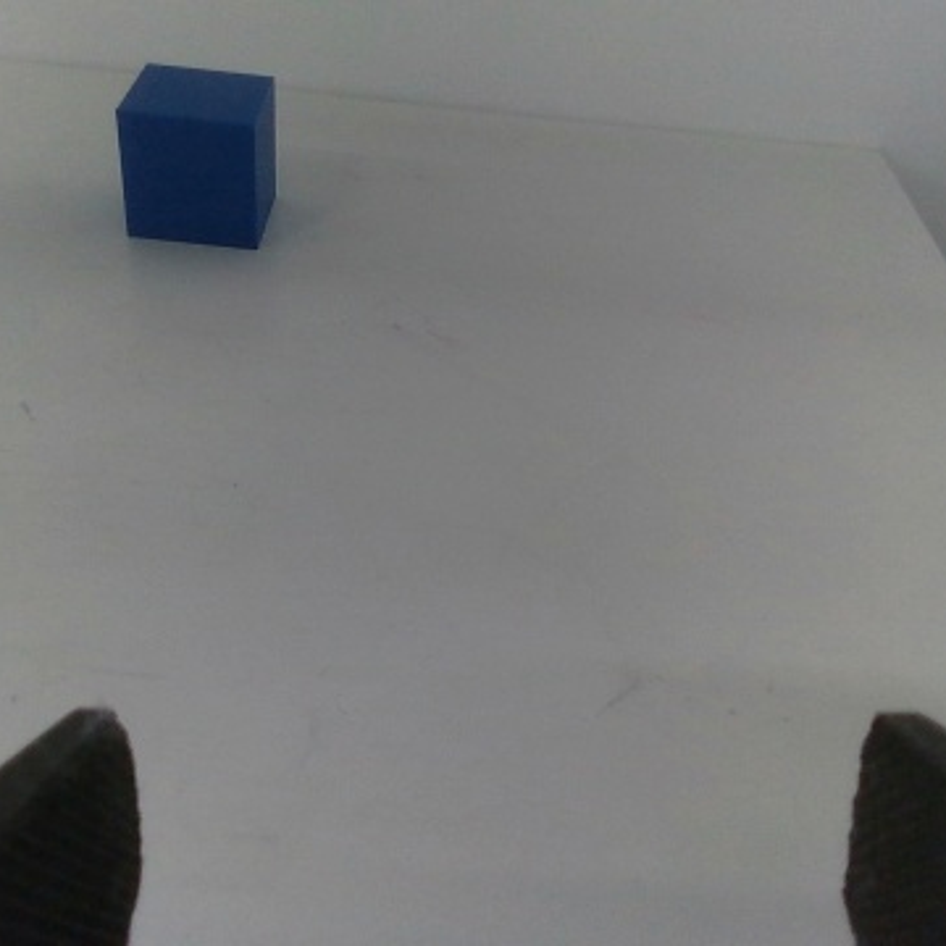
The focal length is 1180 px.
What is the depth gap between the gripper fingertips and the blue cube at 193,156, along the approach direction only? around 36.1 cm
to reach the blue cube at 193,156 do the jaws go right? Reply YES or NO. NO
